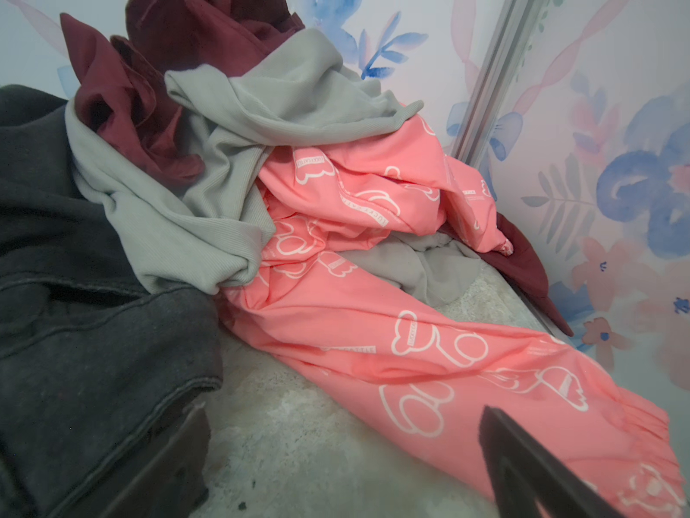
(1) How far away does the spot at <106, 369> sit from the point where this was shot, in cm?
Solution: 10.2 centimeters.
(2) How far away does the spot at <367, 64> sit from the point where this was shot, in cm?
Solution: 41.1 centimeters.
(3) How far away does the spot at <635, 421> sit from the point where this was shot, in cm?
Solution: 17.8 centimeters.
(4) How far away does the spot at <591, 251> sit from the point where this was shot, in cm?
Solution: 31.3 centimeters.
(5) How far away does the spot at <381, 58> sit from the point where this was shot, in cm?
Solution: 40.9 centimeters.
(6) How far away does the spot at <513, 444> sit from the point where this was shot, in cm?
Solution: 7.7 centimeters.
